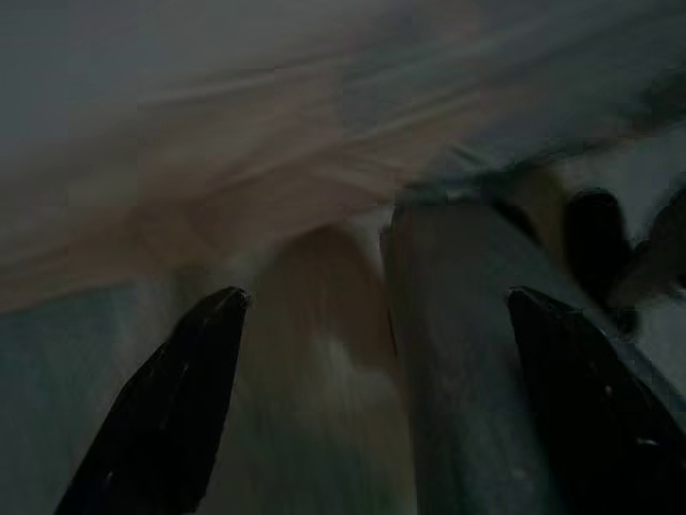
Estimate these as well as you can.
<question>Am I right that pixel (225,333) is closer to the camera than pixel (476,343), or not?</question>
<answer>yep</answer>
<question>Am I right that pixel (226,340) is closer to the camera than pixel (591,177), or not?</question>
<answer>yep</answer>
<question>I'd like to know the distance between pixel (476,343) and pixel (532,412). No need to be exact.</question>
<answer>about 37 mm</answer>
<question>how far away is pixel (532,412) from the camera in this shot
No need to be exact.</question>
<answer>about 89 mm</answer>
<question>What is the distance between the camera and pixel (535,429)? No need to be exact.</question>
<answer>about 85 mm</answer>
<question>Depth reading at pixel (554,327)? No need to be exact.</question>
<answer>about 83 mm</answer>
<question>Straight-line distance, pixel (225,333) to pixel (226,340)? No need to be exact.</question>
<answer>about 2 mm</answer>
